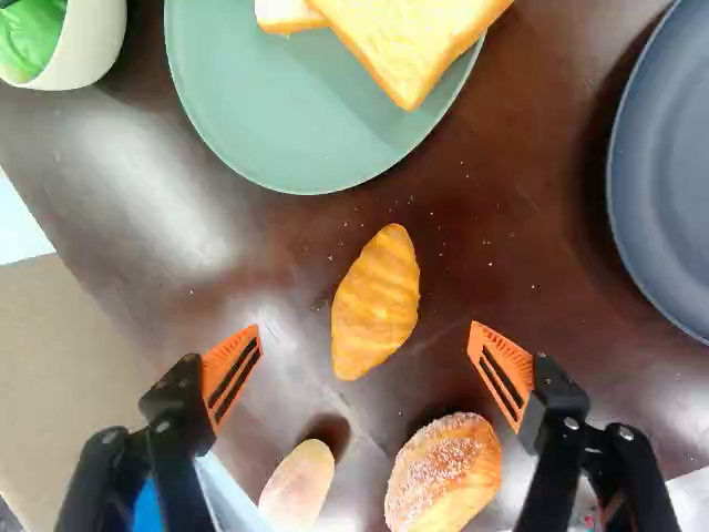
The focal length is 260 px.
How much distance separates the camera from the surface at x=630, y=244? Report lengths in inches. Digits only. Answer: 6.5
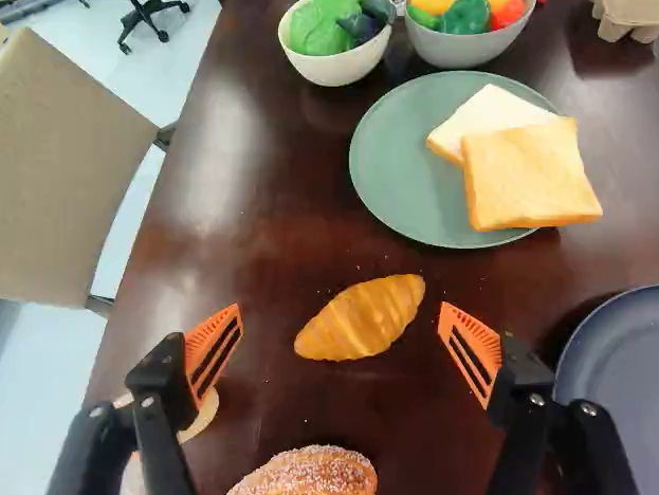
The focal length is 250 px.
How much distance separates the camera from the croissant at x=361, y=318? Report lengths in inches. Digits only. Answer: 8.9
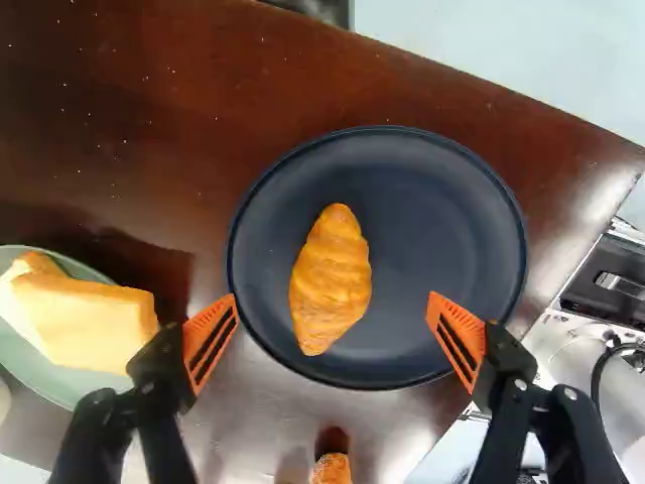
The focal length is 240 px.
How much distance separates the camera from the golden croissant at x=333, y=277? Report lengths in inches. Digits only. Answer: 6.9
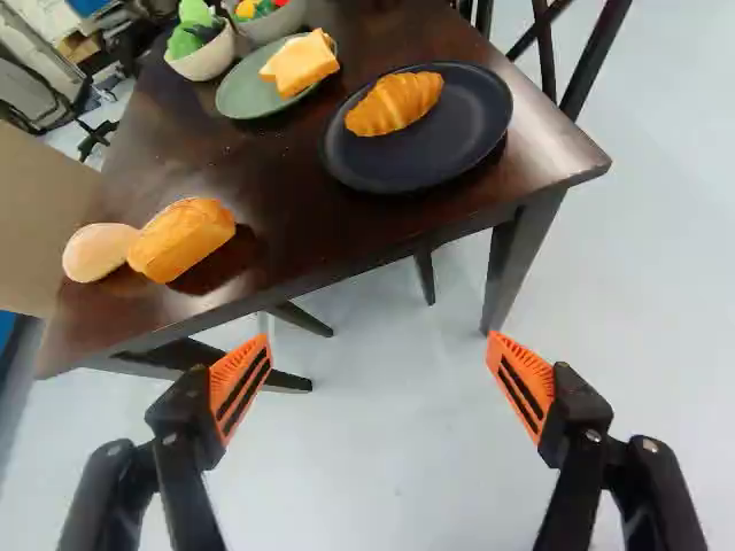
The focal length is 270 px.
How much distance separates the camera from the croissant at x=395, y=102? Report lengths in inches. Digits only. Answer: 14.0
